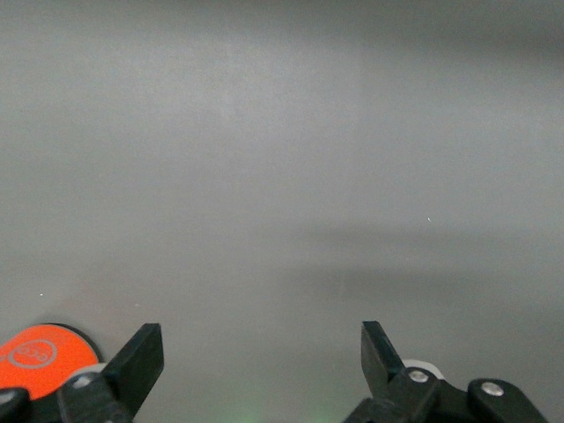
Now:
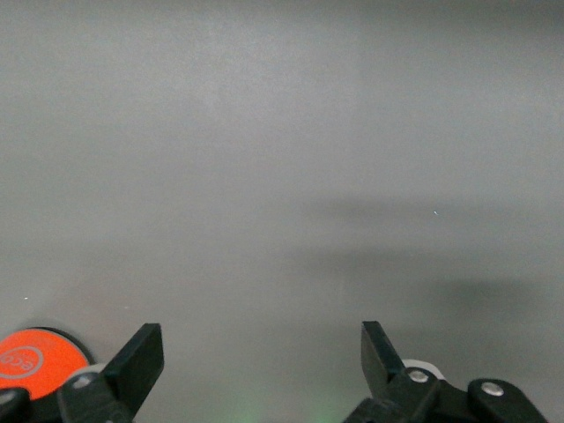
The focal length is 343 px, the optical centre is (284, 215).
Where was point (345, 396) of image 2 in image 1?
[344, 396]
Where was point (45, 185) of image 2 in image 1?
[68, 186]
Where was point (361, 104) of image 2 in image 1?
[363, 119]
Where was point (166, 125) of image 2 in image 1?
[184, 134]
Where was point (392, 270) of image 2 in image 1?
[389, 273]
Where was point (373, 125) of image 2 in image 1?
[373, 138]
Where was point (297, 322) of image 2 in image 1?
[299, 323]
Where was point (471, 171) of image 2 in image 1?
[462, 182]
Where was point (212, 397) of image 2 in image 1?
[215, 395]
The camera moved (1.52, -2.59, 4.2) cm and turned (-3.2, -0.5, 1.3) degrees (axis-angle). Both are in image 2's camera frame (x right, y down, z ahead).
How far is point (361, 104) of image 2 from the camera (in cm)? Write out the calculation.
Same point in image 1: (363, 119)
Lens distortion: small
Without the rotation = (363, 119) rotated by (3.2, 0.5, -1.3) degrees = (365, 96)
Shift in y = 96 - 104 = -8 px, too small to triangulate
Depth by eye ≈ 49.8 cm
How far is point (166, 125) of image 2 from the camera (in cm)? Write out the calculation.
Same point in image 1: (184, 134)
Lens distortion: small
Without the rotation = (184, 134) rotated by (3.2, 0.5, -1.3) degrees = (184, 116)
Shift in x = 184 - 166 = 18 px
Pixels from centre = 184 - 284 = -100 px
Depth = (focal length × move right - pixels from centre × move ahead) / shift = (343 × 1.52 - (-100) × 4.2) / 18 = (521.36 - (-420)) / 18 = 941.36 / 18 = 52.3 cm
